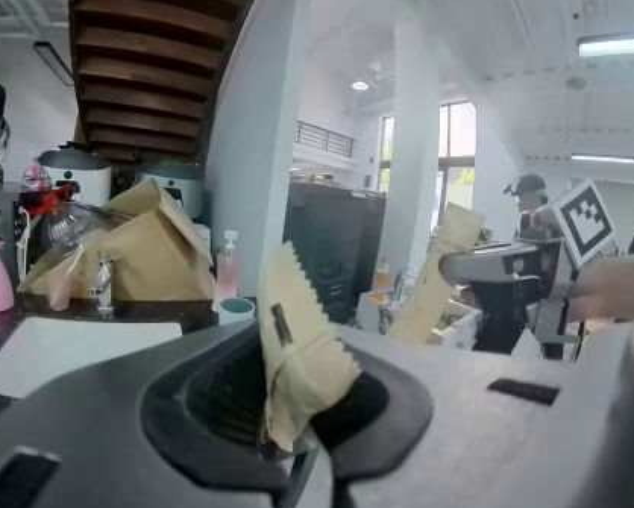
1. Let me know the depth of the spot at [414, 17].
Approximately 109.8 cm.
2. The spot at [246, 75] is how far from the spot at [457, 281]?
That's roughly 193.3 cm.
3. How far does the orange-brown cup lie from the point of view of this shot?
I can't spot any orange-brown cup.
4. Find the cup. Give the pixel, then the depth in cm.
[235, 310], 53.0 cm
